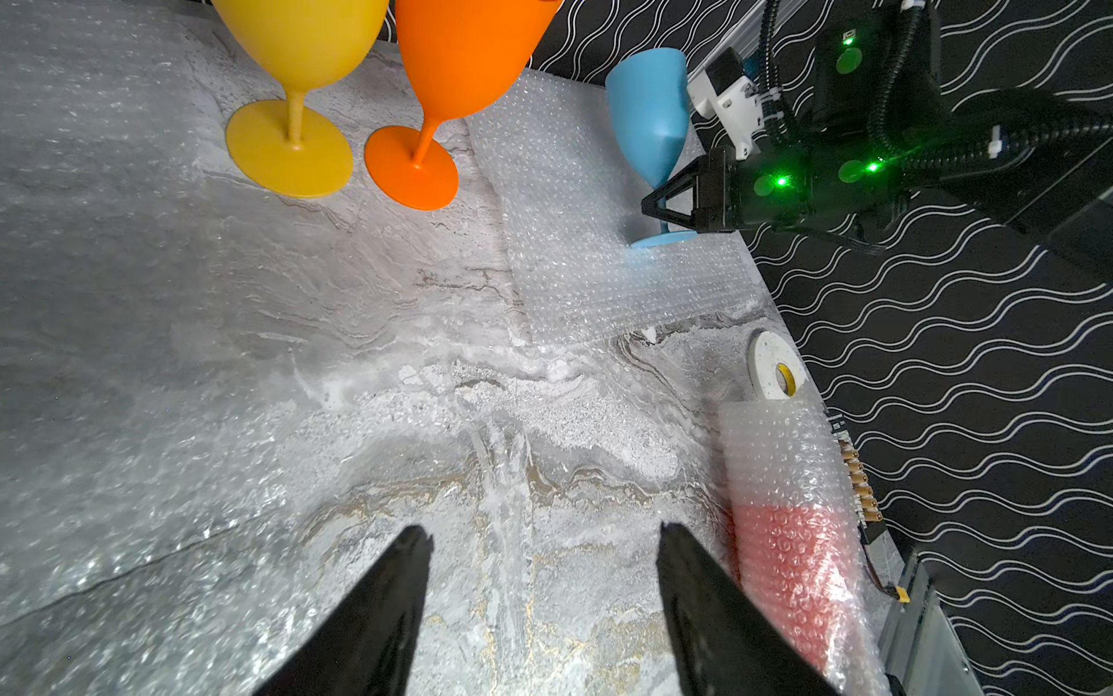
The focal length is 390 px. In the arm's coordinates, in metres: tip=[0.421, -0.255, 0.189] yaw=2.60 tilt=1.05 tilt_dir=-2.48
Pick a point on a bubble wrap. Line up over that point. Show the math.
Bubble wrap: at (597, 288)
Spot straight below the gripper: (392, 550)
Gap right in the image ≈ 0.154 m
Gap up in the image ≈ 0.217 m
Image right, in the arm's axes = (cos(yaw), sin(yaw)) = (cos(2.60), sin(2.60)) = (-0.857, 0.516)
Image up, in the arm's axes = (-sin(yaw), cos(yaw)) = (-0.516, -0.857)
Move = gap right × image right + gap up × image up = 0.154 × (-0.857, 0.516) + 0.217 × (-0.516, -0.857) = (-0.244, -0.107) m
Target = tip + move = (0.421, -0.255) + (-0.244, -0.107) = (0.177, -0.362) m
Distance to move = √((-0.244)² + (-0.107)²) = 0.266 m
Lined up already (within 0.02 m)? 0.266 ≥ 0.02, so no
